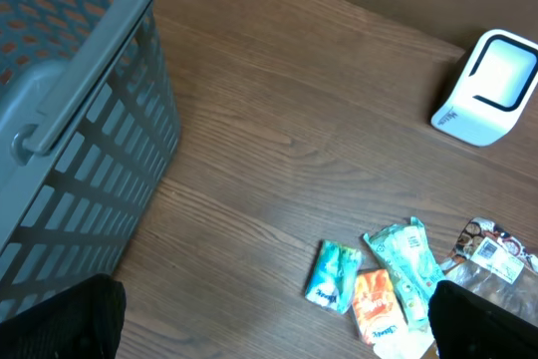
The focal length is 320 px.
How far into the scene is the white barcode scanner at (x=477, y=115), counting from the camera?
1: 411 millimetres 2: 2209 millimetres 3: 1262 millimetres 4: 720 millimetres

1

Find the gripper displacement, left-right and up-down in the camera view, that aligns it with the grey slatted basket at (x=68, y=123).
1: right: 104 millimetres / up: 27 millimetres 2: right: 104 millimetres / down: 27 millimetres 3: left: 104 millimetres / down: 27 millimetres 4: left: 104 millimetres / up: 27 millimetres

4

Measured only along the gripper's pointing direction, how far away from the fingertips is the pale green printed packet at (x=331, y=284)?
1: 219 millimetres 2: 129 millimetres 3: 75 millimetres

1

how far in front of the tool tip is the grey slatted basket at (x=68, y=123), along the approach
1: 41 millimetres 2: 187 millimetres 3: 88 millimetres

3

The white barcode scanner at (x=477, y=115), relative to the gripper: left side or right side?
1: right 2: left

1

What's the left-right separation from the fingertips to the pale green printed packet at (x=331, y=284)?
1: left: 68 millimetres 2: right: 68 millimetres

2

